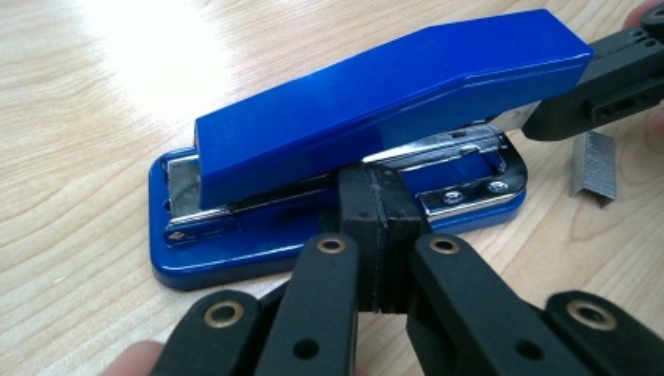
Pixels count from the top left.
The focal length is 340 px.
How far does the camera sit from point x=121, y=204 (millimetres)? 119
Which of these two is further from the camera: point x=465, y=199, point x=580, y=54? point x=465, y=199
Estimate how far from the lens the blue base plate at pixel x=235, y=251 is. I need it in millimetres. 103
